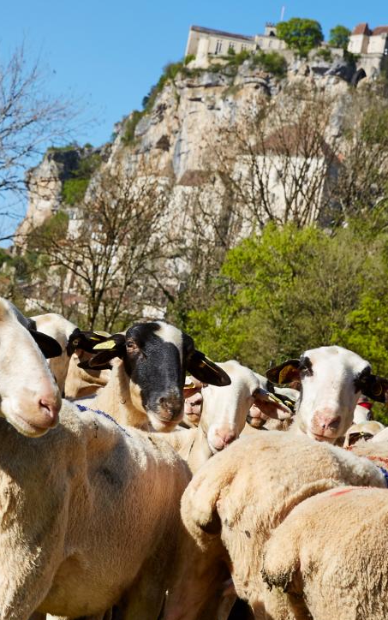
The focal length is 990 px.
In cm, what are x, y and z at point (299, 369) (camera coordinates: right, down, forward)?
(92, 52, 862)

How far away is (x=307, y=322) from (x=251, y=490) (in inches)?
1202

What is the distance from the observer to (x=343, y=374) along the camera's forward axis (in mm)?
8262

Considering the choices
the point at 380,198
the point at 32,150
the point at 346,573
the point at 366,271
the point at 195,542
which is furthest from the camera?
the point at 380,198

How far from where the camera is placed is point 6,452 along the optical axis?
462cm

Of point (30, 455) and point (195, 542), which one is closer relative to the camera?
point (30, 455)

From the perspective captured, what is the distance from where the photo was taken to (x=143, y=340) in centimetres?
800

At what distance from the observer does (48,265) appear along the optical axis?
33419mm

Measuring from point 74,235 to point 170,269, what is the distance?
255 inches

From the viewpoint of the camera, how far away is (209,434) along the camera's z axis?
8050mm

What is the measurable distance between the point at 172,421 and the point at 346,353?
1905 mm

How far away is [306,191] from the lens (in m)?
46.2

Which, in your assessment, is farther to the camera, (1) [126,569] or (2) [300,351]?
(2) [300,351]

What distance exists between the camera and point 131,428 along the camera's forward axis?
243 inches

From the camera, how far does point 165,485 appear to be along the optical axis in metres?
5.97

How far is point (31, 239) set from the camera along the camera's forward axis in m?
31.9

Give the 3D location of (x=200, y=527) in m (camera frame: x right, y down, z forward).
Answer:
(0.04, 1.19, 5.40)

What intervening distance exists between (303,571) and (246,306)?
3458 cm

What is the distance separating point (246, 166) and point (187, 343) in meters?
40.5

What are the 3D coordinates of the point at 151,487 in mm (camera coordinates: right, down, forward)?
(-250, 1038, 5767)

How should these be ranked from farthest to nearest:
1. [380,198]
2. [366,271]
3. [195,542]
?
[380,198] > [366,271] > [195,542]

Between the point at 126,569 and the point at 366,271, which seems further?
the point at 366,271

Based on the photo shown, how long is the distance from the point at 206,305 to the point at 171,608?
38.6 meters
